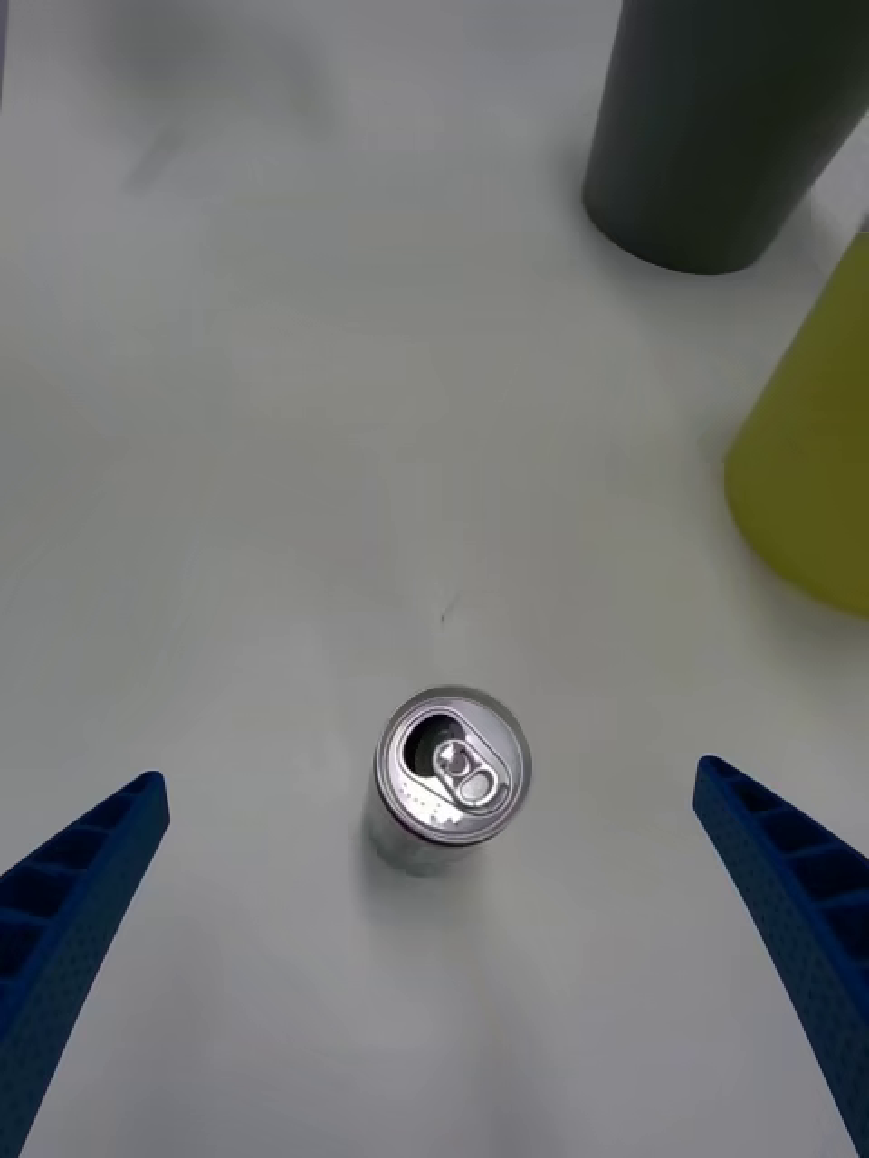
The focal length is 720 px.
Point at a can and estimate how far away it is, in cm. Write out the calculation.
Location: (439, 778)
Edge pixels: (375, 752), (514, 811)
Apparent size = sqrt((514 - 375)^2 + (811 - 752)^2) = 151 px
Real size: about 4.9 cm
Distance from the camera = focal length * real size / apparent size = 720 * 4.9 / 151 = 23.4 cm
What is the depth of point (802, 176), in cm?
47.4
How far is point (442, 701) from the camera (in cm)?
24.1
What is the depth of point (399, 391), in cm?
43.4
